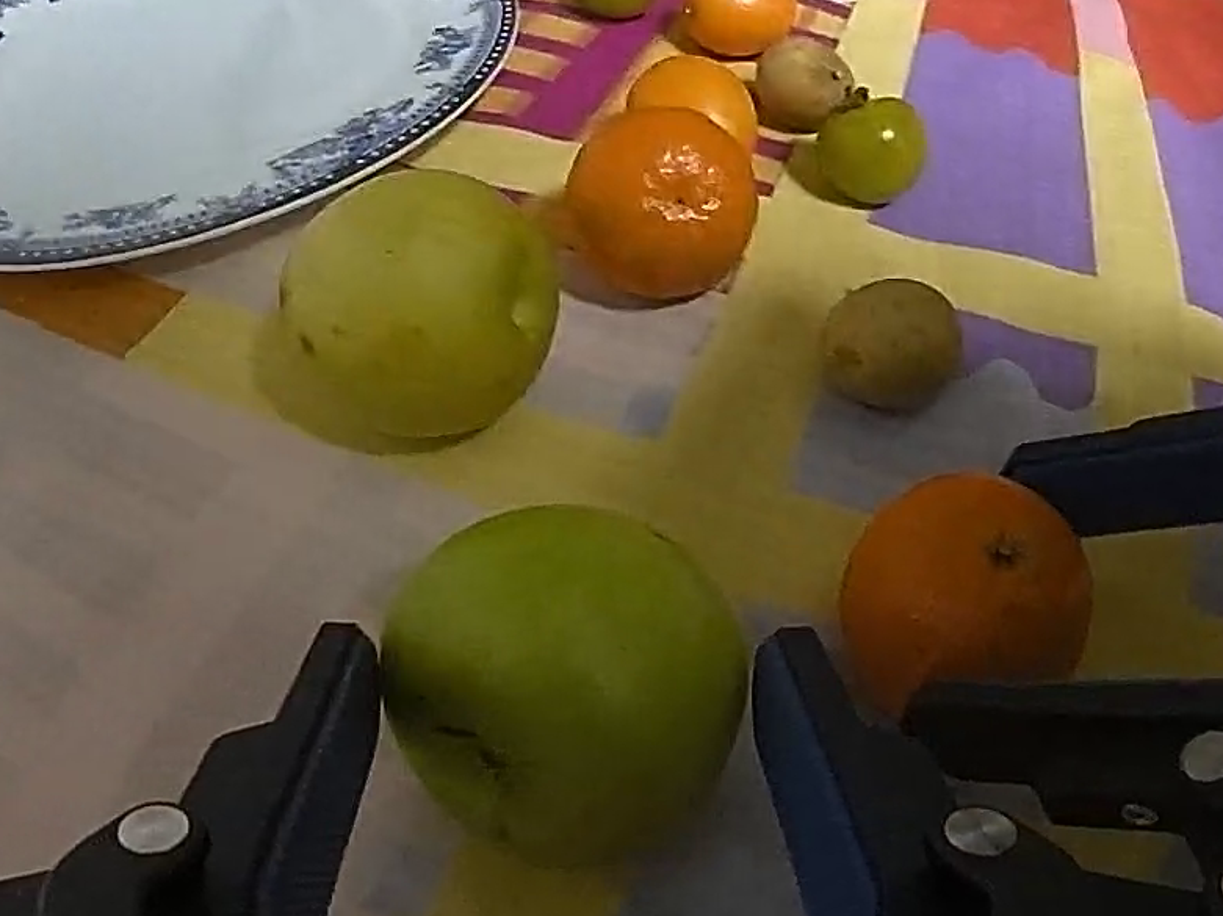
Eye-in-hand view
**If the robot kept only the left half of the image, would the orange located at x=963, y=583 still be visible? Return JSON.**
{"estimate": "no"}

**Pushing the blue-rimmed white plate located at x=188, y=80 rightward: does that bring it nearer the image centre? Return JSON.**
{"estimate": "yes"}

